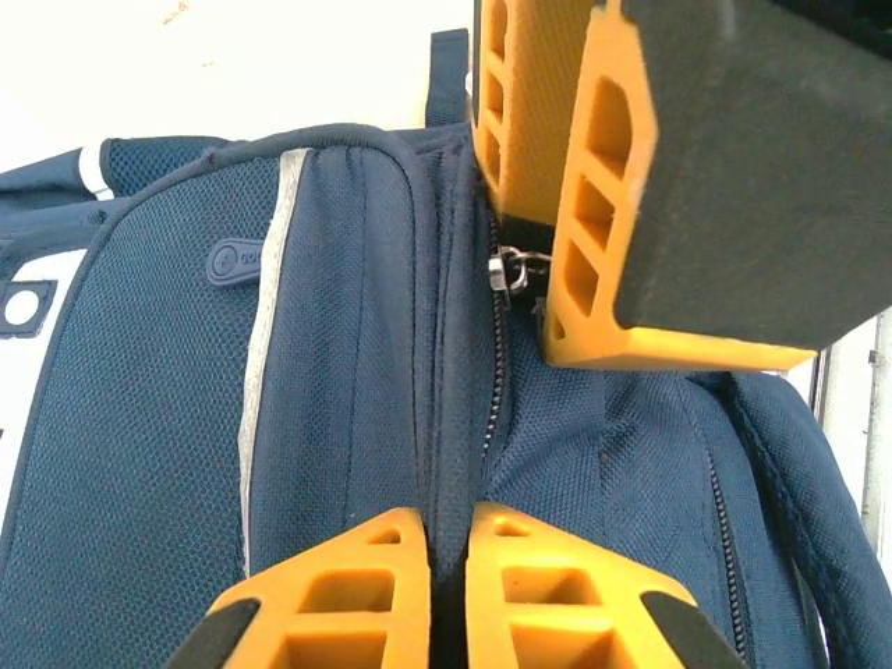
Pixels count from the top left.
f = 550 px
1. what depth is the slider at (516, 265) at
4.1 inches.
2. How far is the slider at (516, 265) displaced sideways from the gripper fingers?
Right: 0.5 inches.
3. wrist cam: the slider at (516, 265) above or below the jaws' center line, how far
Up: 1.5 inches.
